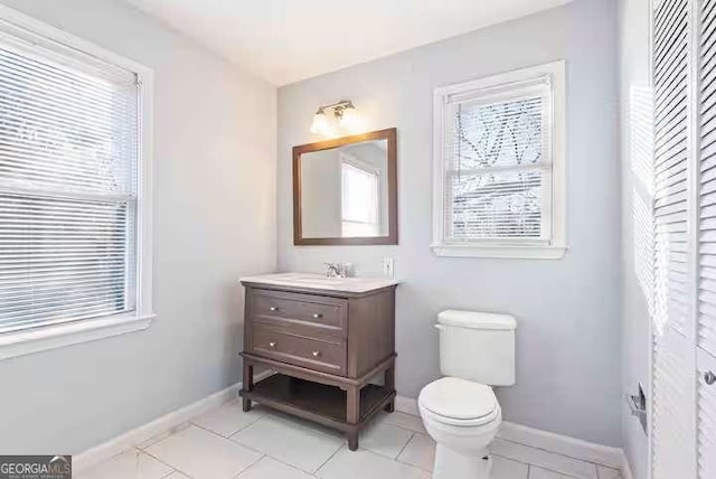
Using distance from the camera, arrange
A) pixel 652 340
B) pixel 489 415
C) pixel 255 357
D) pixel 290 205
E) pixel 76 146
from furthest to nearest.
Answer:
pixel 290 205 → pixel 255 357 → pixel 76 146 → pixel 489 415 → pixel 652 340

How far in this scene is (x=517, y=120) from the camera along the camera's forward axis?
212cm

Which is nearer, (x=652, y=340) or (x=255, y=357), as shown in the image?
(x=652, y=340)

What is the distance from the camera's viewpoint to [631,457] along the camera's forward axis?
5.33 feet

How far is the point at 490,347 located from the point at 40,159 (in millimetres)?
2459

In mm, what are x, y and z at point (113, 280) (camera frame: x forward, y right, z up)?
(2012, -1376, -230)

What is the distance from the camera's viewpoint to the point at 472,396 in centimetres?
169

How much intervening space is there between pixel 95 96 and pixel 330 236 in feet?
5.38

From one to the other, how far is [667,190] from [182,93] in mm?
2541

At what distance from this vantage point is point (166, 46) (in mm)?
2215

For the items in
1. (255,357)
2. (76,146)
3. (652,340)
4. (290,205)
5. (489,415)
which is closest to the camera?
(652,340)

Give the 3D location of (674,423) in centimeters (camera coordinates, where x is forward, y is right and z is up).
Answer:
(99, 88, -51)

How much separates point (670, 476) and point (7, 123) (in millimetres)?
2796

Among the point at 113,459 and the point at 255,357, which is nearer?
the point at 113,459

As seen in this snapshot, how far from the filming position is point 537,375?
2037 mm

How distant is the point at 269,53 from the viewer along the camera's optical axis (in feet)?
8.29

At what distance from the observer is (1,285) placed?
5.23ft

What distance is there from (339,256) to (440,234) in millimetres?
804

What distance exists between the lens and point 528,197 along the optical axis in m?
2.08

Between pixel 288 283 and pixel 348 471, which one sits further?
pixel 288 283

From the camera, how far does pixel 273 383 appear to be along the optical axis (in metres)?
2.61

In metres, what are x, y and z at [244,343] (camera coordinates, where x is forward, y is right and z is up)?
(2.49, -0.79, -0.72)

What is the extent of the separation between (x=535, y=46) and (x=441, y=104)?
595 mm
